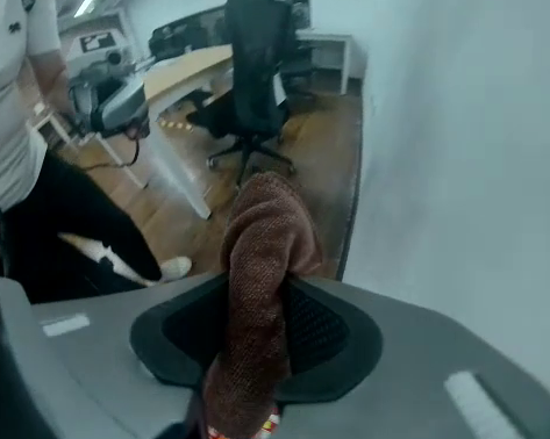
Prompt: distance camera the office chair at pixel (257, 49)
Response: About 496 mm.

Prompt: how far away is the point at (200, 107) from the camera in this shot
Response: About 686 mm.

Prompt: How far does the camera sit from the point at (241, 328)?
Response: About 88 mm.

Prompt: Which is the more distant of the point at (251, 158) and the point at (275, 292)?
Response: The point at (251, 158).

